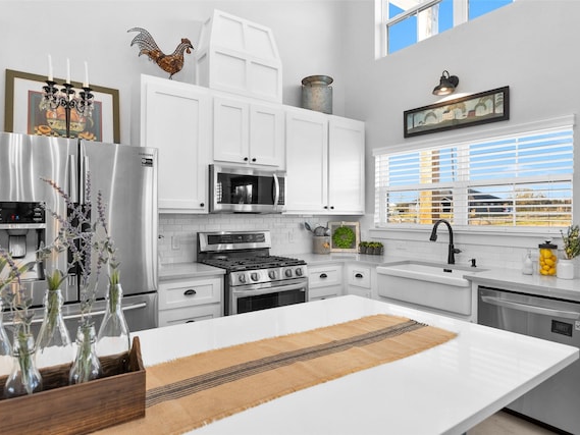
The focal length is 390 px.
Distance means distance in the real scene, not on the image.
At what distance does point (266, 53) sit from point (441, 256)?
2570 millimetres

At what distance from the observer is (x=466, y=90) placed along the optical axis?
3.63m

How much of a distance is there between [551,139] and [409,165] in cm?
129

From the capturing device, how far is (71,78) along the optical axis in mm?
3060

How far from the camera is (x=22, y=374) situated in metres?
0.72

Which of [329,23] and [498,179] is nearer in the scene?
[498,179]

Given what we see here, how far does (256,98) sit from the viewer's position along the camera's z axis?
3.64m

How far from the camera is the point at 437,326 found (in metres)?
1.56

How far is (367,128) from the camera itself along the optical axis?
451 cm

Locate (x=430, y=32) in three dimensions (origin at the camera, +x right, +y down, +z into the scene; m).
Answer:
(1.45, -1.92, 4.12)

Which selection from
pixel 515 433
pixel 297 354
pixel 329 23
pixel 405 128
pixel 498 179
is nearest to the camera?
pixel 297 354

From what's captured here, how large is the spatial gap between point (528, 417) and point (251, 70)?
3.40m

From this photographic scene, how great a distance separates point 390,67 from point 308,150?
4.42 ft

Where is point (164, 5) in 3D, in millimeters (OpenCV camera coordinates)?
(-1140, -1925, 3554)

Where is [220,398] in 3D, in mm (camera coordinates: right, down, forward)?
(-165, 432, 935)

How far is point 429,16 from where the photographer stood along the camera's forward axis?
413cm

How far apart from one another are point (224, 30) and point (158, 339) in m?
3.06

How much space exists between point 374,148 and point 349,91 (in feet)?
2.89

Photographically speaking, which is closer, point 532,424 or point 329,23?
point 532,424

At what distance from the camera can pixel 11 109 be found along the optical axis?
108 inches

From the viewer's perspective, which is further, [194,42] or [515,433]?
[194,42]

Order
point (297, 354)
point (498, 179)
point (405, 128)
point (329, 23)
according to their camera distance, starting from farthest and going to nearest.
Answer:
point (329, 23) > point (405, 128) > point (498, 179) > point (297, 354)

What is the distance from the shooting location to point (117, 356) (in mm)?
870
